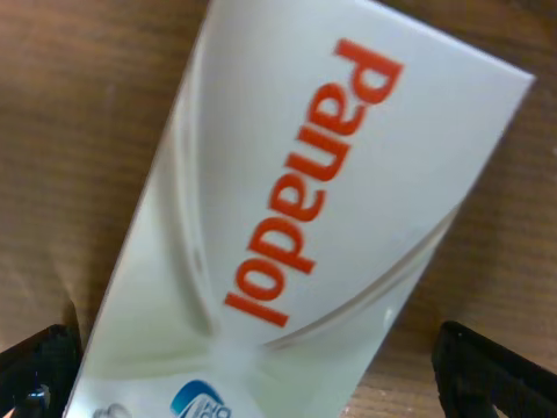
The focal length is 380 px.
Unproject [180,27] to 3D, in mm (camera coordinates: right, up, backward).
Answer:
(-21, 39, -79)

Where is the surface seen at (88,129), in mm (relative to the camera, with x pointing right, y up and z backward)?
(-43, 18, -83)

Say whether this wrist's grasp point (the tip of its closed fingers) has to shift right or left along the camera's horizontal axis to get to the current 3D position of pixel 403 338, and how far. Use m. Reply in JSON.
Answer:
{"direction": "right", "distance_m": 0.042}

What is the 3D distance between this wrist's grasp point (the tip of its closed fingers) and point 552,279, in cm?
8.2

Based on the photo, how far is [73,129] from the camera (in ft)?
0.270

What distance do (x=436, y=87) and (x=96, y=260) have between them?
3.30 inches

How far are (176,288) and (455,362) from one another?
0.213 ft

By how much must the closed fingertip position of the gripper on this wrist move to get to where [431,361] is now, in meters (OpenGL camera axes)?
(0.050, -0.008, -0.011)

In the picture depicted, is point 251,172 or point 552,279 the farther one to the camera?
point 552,279

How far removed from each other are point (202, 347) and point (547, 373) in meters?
0.063

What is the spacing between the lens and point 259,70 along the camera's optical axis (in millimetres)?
68

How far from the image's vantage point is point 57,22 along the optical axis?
77mm

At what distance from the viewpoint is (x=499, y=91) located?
0.072 metres

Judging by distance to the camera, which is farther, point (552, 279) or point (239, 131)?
point (552, 279)

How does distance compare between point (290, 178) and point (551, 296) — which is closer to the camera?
point (290, 178)

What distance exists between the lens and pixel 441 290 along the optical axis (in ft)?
0.330

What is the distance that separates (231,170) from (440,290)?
0.214ft

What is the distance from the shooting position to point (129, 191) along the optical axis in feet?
0.284

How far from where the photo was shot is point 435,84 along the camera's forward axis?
0.071m

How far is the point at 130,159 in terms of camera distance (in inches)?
3.34

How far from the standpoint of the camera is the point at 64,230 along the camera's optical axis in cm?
8.8

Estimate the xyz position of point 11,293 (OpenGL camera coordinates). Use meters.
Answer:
(-0.068, -0.021, -0.090)

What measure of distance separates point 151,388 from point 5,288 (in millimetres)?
48

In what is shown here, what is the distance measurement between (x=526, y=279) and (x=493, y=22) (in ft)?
0.208
